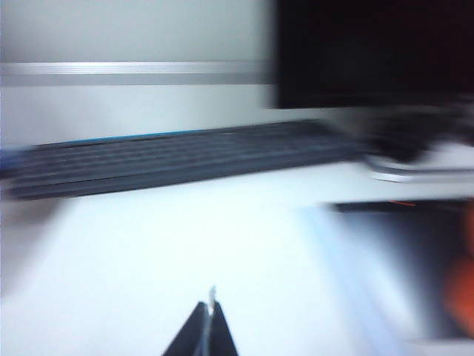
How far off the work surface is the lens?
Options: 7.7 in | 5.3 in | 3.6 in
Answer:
7.7 in
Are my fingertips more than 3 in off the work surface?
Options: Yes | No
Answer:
Yes
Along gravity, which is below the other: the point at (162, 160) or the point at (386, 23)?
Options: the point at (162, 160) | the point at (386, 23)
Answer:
the point at (162, 160)
